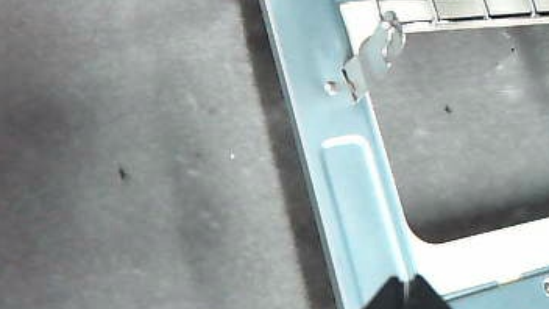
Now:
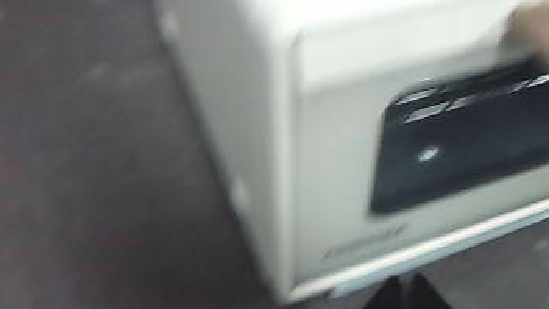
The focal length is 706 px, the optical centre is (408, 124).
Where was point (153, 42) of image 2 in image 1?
out of view
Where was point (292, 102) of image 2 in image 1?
out of view
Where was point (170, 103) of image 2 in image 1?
out of view
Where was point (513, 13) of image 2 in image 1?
out of view
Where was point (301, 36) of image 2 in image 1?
out of view
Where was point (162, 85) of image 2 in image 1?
out of view
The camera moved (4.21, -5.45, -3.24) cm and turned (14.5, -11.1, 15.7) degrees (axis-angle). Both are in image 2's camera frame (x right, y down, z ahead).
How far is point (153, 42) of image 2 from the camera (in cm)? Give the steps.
Match in image 1: out of view, so can't triangulate
Depth ≈ 46.0 cm
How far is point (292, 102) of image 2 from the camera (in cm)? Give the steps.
Match in image 1: out of view, so can't triangulate
Depth ≈ 22.0 cm
